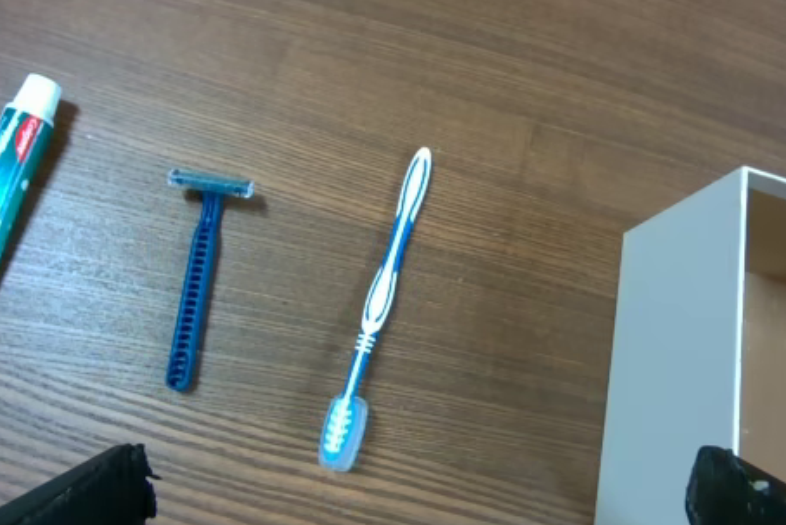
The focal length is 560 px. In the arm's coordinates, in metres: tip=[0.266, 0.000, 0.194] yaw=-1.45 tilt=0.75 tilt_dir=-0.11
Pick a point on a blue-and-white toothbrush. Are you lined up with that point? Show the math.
Blue-and-white toothbrush: pixel (345, 420)
Where the gripper would land if it went straight down: (337, 445)
Gap right in the picture ≈ 0.003 m
Gap up in the picture ≈ 0.013 m
Picture right, in the arm's axes = (cos(yaw), sin(yaw)) = (cos(-1.45), sin(-1.45)) = (0.121, -0.993)
Picture up, in the arm's axes = (-sin(yaw), cos(yaw)) = (0.993, 0.121)
Move = gap right * picture right + gap up * picture up = 0.003 * (0.121, -0.993) + 0.013 * (0.993, 0.121) = (0.013, -0.001) m
Target = tip + move = (0.266, 0.000) + (0.013, -0.001) = (0.279, -0.001) m
Distance to move = sqrt(0.013^2 + (-0.001)^2) = 0.013 m
Lined up (within 0.02 m)? 0.013 < 0.02, so yes
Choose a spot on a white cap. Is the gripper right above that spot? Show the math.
White cap: pixel (37, 97)
Where the gripper would land if it went straight down: (337, 445)
Gap right in the picture ≈ -0.160 m
Gap up in the picture ≈ 0.167 m
Picture right, in the arm's axes = (cos(yaw), sin(yaw)) = (cos(-1.45), sin(-1.45)) = (0.121, -0.993)
Picture up, in the arm's axes = (-sin(yaw), cos(yaw)) = (0.993, 0.121)
Move = gap right * picture right + gap up * picture up = -0.160 * (0.121, -0.993) + 0.167 * (0.993, 0.121) = (0.146, 0.179) m
Target = tip + move = (0.266, 0.000) + (0.146, 0.179) = (0.412, 0.179) m
Distance to move = sqrt(0.146^2 + 0.179^2) = 0.231 m
Lined up (within 0.02 m)? 0.231 >= 0.02, so no
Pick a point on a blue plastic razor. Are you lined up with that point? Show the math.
Blue plastic razor: pixel (215, 186)
Where the gripper would land if it went straight down: (337, 445)
Gap right in the picture ≈ -0.070 m
Gap up in the picture ≈ 0.130 m
Picture right, in the arm's axes = (cos(yaw), sin(yaw)) = (cos(-1.45), sin(-1.45)) = (0.121, -0.993)
Picture up, in the arm's axes = (-sin(yaw), cos(yaw)) = (0.993, 0.121)
Move = gap right * picture right + gap up * picture up = -0.070 * (0.121, -0.993) + 0.130 * (0.993, 0.121) = (0.121, 0.085) m
Target = tip + move = (0.266, 0.000) + (0.121, 0.085) = (0.387, 0.085) m
Distance to move = sqrt(0.121^2 + 0.085^2) = 0.148 m
Lined up (within 0.02 m)? 0.148 >= 0.02, so no
